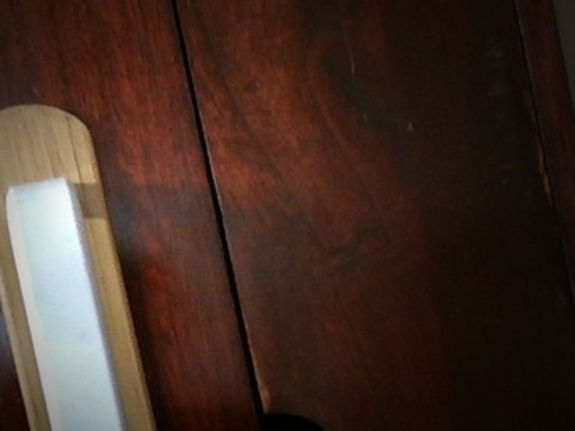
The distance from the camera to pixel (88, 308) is 12.3 cm.
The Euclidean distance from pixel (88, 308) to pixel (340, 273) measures 7.4 cm.
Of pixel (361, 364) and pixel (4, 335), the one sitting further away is pixel (361, 364).
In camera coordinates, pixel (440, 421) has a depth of 18.1 cm.
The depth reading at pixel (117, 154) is 15.9 cm.
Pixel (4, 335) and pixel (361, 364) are 9.3 cm apart.
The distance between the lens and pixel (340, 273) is 17.5 cm.
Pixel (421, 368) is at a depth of 18.1 cm.
